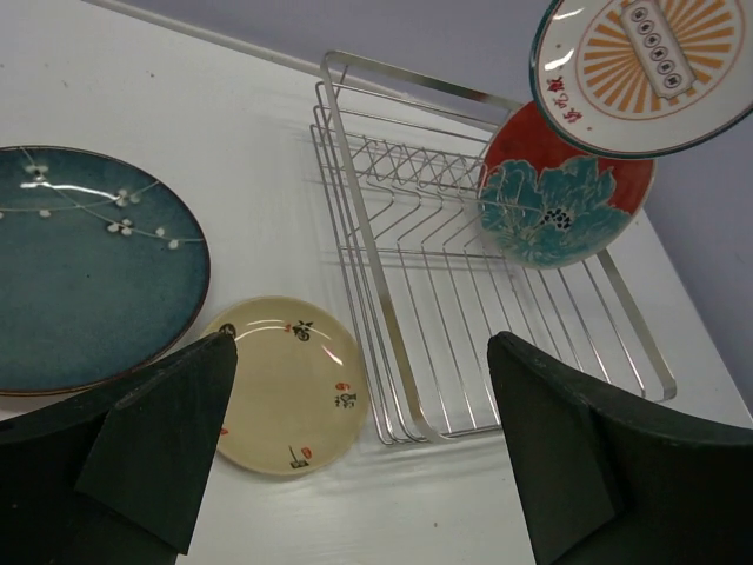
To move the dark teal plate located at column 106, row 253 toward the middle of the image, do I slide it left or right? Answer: right
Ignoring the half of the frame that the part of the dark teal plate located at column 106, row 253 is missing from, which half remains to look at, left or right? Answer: left
